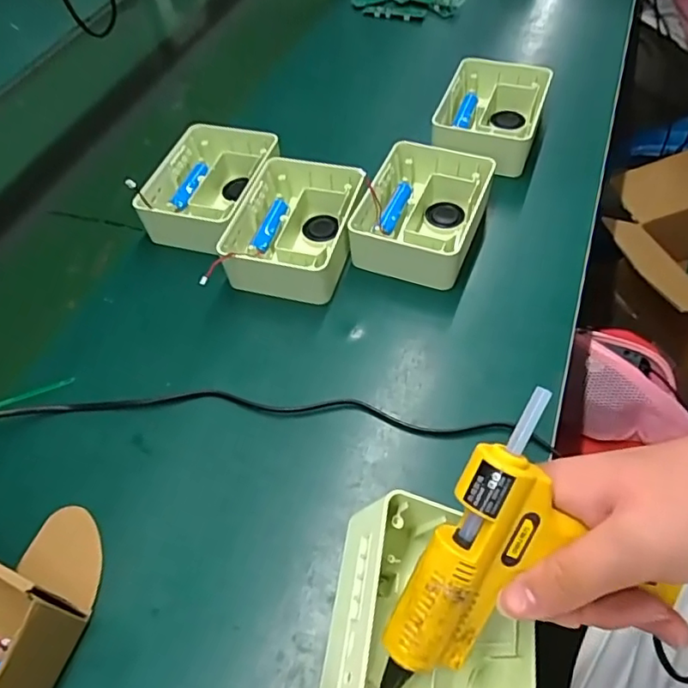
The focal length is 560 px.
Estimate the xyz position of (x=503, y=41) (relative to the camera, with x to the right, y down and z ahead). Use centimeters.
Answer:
(23.1, -43.6, 80.6)

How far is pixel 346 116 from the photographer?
961mm

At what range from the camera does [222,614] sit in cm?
36.0

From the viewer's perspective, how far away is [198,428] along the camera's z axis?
1.452 feet

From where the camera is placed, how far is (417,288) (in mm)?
522

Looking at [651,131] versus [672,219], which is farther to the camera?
[651,131]

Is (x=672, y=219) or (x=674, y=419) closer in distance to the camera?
(x=674, y=419)

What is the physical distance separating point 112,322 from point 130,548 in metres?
0.21

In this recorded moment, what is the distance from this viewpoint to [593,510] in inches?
10.29

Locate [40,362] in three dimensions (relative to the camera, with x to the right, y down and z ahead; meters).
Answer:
(-0.271, 0.016, 0.499)

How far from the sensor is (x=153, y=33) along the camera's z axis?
110.2cm

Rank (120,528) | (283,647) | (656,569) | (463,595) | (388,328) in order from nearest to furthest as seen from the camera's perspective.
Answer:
(656,569), (463,595), (283,647), (120,528), (388,328)

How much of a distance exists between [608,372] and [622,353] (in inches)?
1.18

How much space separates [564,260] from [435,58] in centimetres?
48.6

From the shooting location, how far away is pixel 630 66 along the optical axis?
98.3 cm

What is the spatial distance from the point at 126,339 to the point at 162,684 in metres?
0.27

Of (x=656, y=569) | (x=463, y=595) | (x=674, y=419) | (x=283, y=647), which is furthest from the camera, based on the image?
(x=674, y=419)

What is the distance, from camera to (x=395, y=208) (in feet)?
1.81

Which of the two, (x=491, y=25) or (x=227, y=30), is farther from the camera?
(x=227, y=30)

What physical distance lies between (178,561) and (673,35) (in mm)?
1157

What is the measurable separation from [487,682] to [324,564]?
12.2 cm

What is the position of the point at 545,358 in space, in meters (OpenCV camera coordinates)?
(0.168, 0.012, 0.466)

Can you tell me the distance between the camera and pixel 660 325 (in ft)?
3.37
